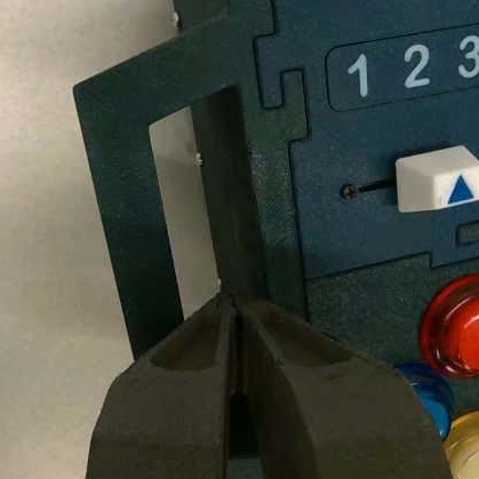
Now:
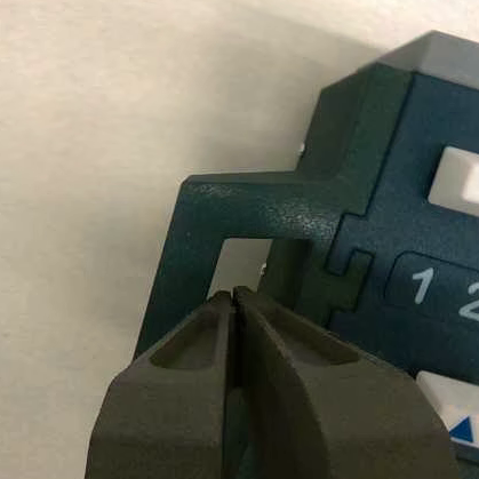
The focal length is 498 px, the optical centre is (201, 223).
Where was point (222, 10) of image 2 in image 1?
out of view
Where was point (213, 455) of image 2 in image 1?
on the gripper
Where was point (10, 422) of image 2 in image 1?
out of view
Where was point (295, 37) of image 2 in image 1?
out of view
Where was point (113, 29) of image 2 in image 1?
out of view
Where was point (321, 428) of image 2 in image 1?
on the gripper
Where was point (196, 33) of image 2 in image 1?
out of view
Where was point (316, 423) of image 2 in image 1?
on the gripper
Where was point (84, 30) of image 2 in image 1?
out of view
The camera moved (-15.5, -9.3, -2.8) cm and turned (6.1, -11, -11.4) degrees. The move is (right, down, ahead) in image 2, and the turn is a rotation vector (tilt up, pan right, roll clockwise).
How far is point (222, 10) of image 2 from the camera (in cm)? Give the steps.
Match in image 1: out of view, so can't triangulate
Depth by eye ~ 20.4 cm
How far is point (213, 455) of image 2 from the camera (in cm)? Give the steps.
Match in image 1: it moves with the camera, so can't triangulate
Depth by eye ~ 6.9 cm
